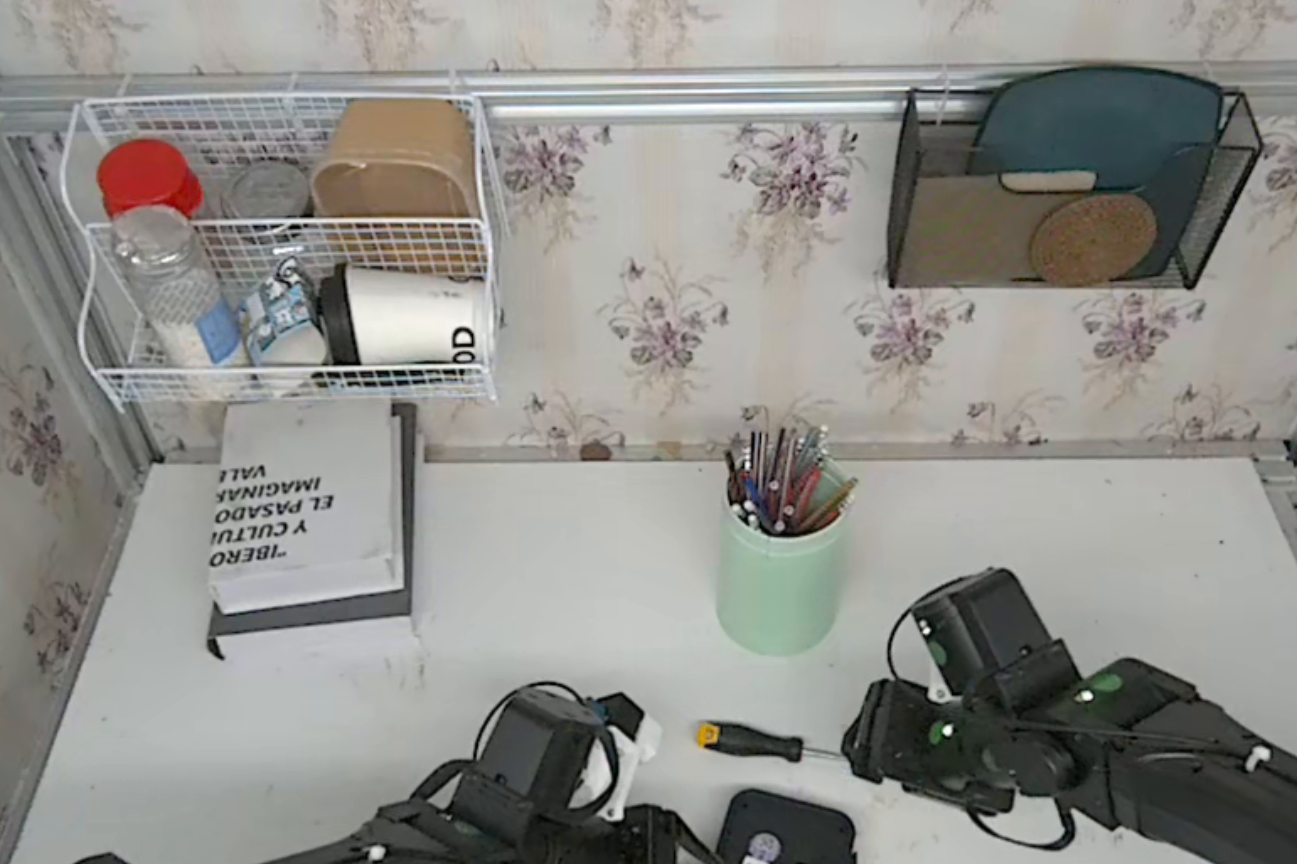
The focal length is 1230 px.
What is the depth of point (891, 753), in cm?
78.5
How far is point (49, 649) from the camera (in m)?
1.11
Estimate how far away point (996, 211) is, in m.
0.96
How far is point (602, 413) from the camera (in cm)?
123.7
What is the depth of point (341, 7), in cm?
94.0
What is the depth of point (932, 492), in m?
1.22
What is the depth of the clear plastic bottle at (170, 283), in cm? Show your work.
Actual span ≈ 11.7 cm
Opposite edges: (153, 204), (186, 362)
Span in the image = √((186 - 153)² + (362 - 204)²) = 161 px
Depth = focal length × actual span / span in the image = 1230 × 11.7 / 161 = 89.4 cm
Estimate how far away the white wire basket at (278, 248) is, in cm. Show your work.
Actual span ≈ 23.5 cm
Opposite edges: (277, 95), (280, 401)
Span in the image = √((280 - 277)² + (401 - 95)²) = 306 px
Depth = focal length × actual span / span in the image = 1230 × 23.5 / 306 = 94.5 cm
